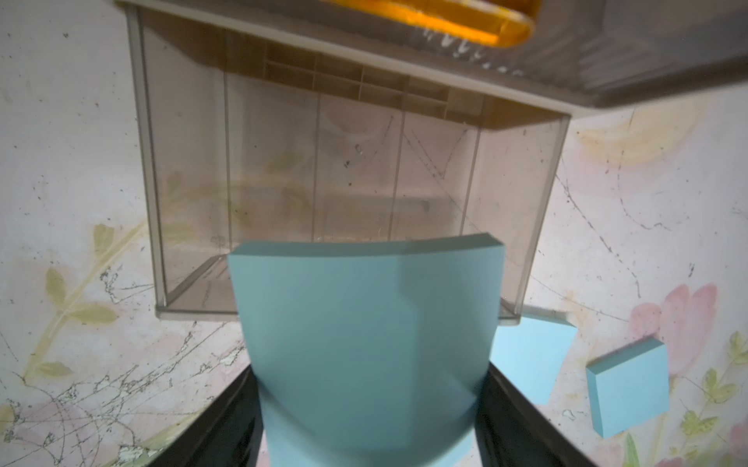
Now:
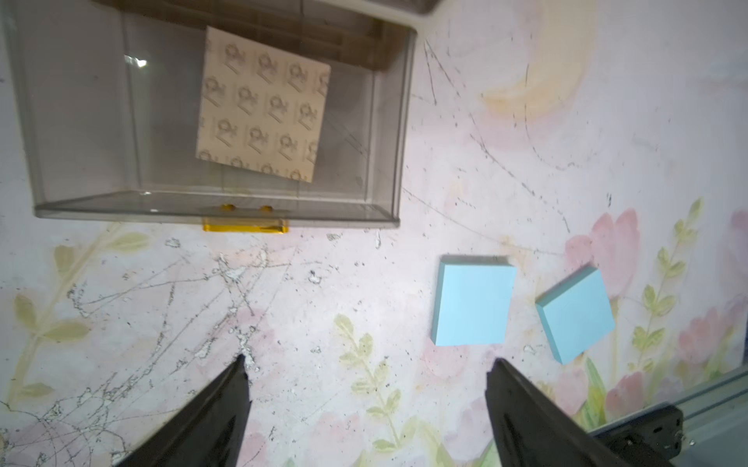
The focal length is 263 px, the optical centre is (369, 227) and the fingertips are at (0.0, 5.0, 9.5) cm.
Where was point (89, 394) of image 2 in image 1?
[106, 382]
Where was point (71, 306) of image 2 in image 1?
[102, 289]
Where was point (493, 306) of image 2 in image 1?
[543, 365]
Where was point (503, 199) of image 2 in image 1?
[576, 250]
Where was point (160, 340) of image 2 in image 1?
[187, 339]
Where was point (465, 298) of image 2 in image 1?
[514, 351]
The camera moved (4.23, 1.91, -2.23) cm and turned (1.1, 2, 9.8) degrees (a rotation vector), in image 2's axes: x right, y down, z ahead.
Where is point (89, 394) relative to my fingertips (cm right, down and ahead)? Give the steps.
Match in image 1: (106, 382)
Lens distortion: small
Corrected for the turn = (106, 382) rotated by (-1.1, -2, -9.8) degrees = (116, 440)
Disparity in y = 440 - 394 = 46 px
Pixels from centre = 440 - 227 = 213 px
Depth = (focal length × move down - pixels from centre × move ahead) / disparity = (263 × 1.91 - 213 × (-2.23)) / 46 = (502.33 - (-474.99)) / 46 = 977.32 / 46 = 21.2 cm
Right of the camera ≈ -22.7 cm
Down from the camera ≈ 12.7 cm
Offset = (right, down, depth) - fingertips = (-22.7, 12.7, 21.2) - (0.0, 5.0, 9.5) = (-22.7, 7.7, 11.7) cm
Between the fingers? no
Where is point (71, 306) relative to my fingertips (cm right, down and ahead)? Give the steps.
Match in image 1: (102, 289)
Lens distortion: small
Corrected for the turn = (102, 289) rotated by (-1.1, -2, -9.8) degrees = (97, 344)
Disparity in y = 344 - 306 = 38 px
Pixels from centre = 344 - 227 = 117 px
Depth = (focal length × move down - pixels from centre × move ahead) / disparity = (263 × 1.91 - 117 × (-2.23)) / 38 = (502.33 - (-260.91)) / 38 = 763.24 / 38 = 20.1 cm
Right of the camera ≈ -22.9 cm
Down from the camera ≈ 5.7 cm
Offset = (right, down, depth) - fingertips = (-22.9, 5.7, 20.1) - (0.0, 5.0, 9.5) = (-22.9, 0.7, 10.6) cm
Between the fingers? no
